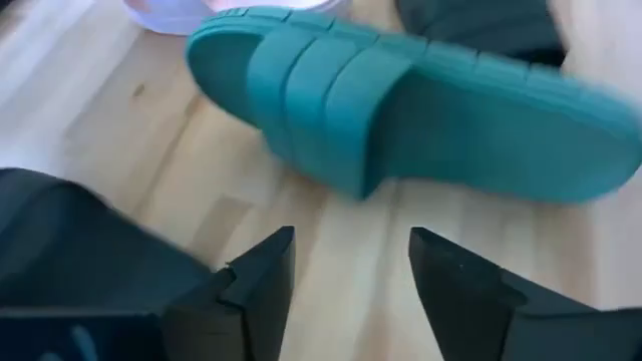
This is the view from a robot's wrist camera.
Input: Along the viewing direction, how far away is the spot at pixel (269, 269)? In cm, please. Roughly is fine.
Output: 7
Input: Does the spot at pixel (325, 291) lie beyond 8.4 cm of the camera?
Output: yes
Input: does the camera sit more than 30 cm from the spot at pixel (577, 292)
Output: no
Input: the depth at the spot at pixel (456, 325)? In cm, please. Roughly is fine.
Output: 8
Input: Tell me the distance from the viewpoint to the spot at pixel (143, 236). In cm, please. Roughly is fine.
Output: 21
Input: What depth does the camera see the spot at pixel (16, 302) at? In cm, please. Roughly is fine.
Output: 19
